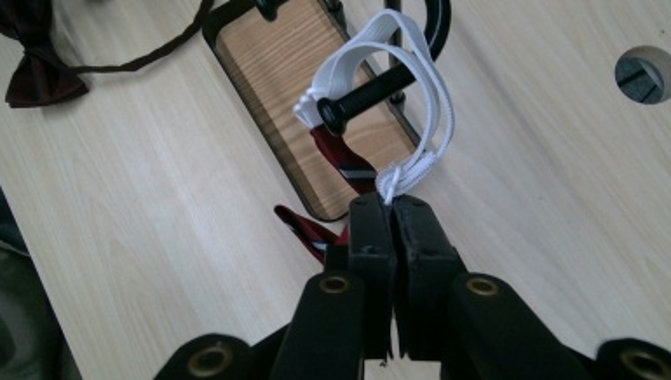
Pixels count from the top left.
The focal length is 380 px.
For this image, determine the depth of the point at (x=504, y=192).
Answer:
295 millimeters
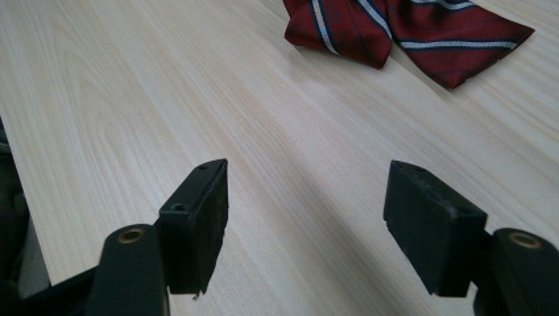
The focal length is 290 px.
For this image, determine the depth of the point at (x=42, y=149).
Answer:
206 millimeters
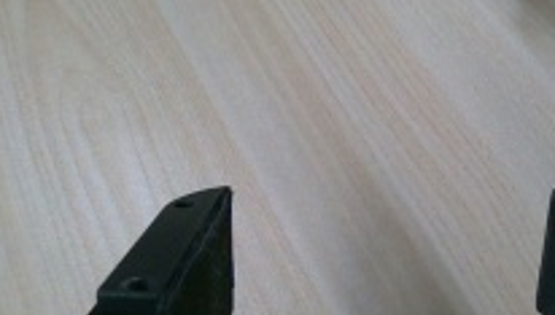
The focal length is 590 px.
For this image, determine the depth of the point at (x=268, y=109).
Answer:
174 millimeters
